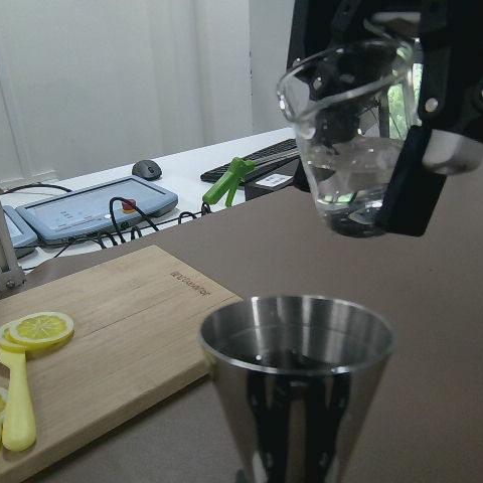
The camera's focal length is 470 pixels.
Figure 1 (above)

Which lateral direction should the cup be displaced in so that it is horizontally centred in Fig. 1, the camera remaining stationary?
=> left
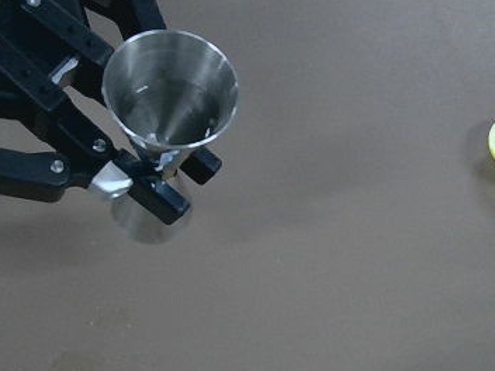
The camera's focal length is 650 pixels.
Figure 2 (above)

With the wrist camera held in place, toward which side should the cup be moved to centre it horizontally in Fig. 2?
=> right
